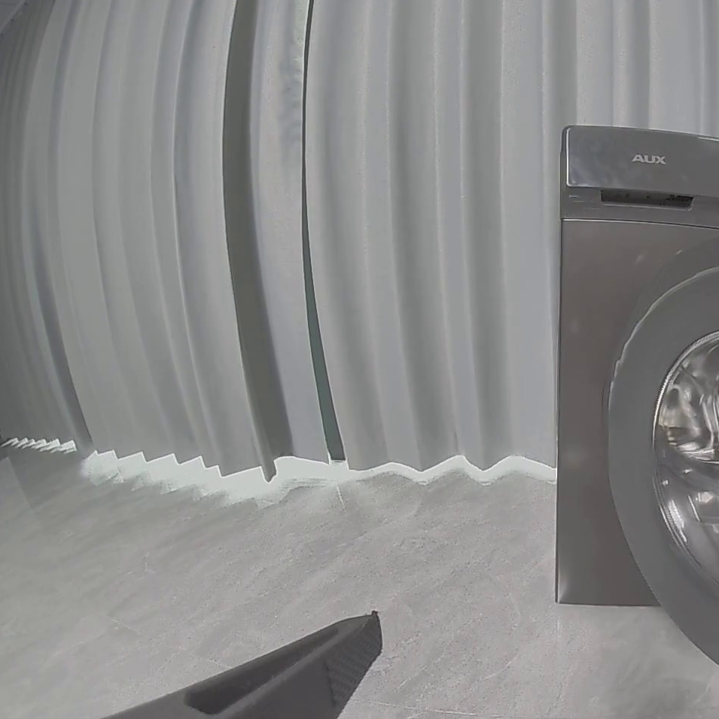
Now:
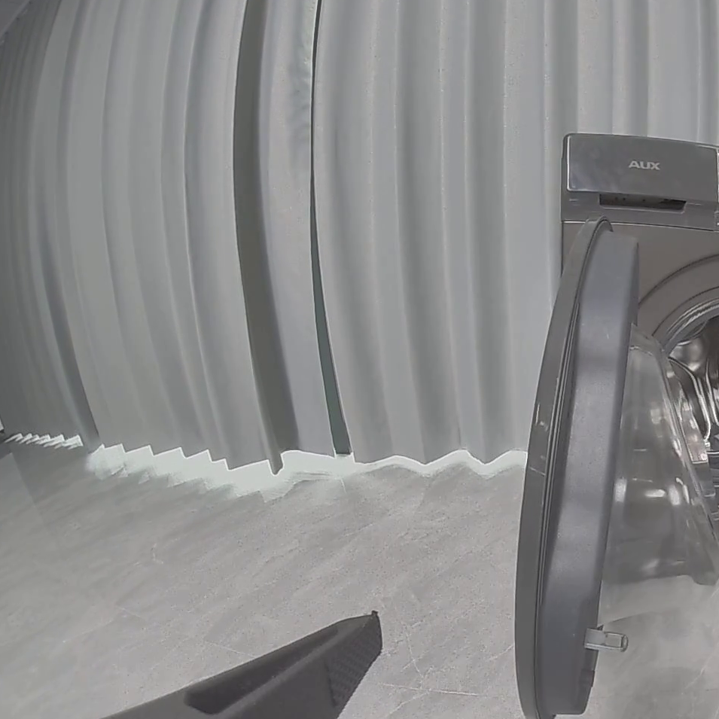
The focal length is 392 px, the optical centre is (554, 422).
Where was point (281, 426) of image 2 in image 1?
[274, 432]
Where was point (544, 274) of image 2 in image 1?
[543, 275]
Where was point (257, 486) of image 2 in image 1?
[250, 493]
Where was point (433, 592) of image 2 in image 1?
[429, 605]
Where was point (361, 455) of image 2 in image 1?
[355, 462]
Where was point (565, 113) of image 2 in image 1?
[564, 111]
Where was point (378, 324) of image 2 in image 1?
[372, 327]
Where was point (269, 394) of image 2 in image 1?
[261, 399]
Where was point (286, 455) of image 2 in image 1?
[280, 462]
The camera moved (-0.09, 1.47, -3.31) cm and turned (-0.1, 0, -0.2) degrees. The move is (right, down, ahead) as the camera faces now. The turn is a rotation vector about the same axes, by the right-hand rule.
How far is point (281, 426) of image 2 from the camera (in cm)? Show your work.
In image 1: (274, 432)
Lens distortion: too large to triangulate
Depth by eye ≈ 112.8 cm
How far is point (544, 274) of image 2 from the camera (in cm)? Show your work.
In image 1: (543, 275)
Lens distortion: small
With the camera's turn undone = (543, 275) rotated by (0.1, 0, 0.2) degrees = (544, 274)
Shift in x = 544 - 544 = 0 px, too small to triangulate
Depth by eye ≈ 103.8 cm
